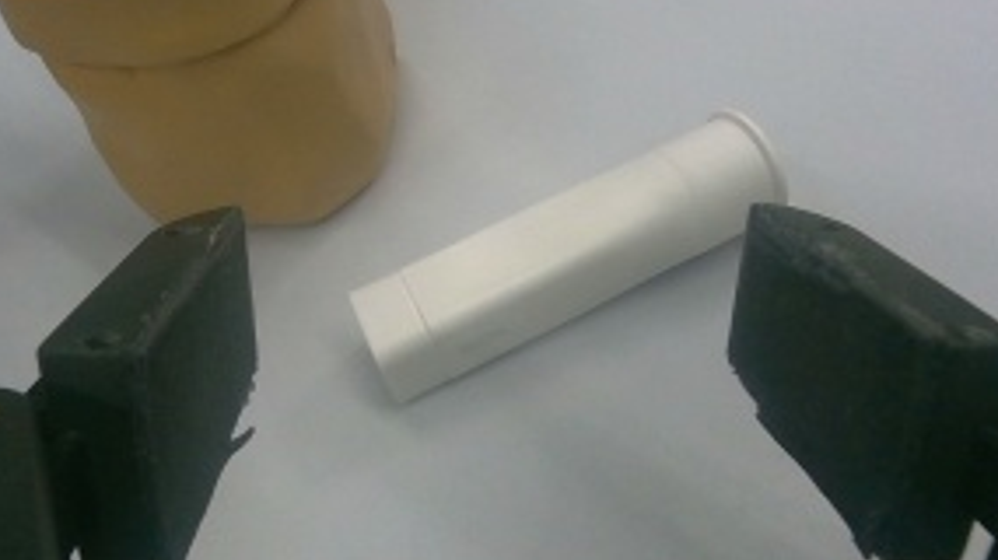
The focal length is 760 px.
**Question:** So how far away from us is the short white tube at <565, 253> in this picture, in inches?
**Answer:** approx. 5.8 inches

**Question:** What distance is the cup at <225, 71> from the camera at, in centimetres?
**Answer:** approx. 14.6 centimetres

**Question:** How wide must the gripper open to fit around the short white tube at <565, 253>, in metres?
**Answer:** approx. 0.024 metres

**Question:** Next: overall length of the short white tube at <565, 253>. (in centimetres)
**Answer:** approx. 8.8 centimetres

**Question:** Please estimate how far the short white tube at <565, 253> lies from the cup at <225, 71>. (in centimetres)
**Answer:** approx. 7.4 centimetres

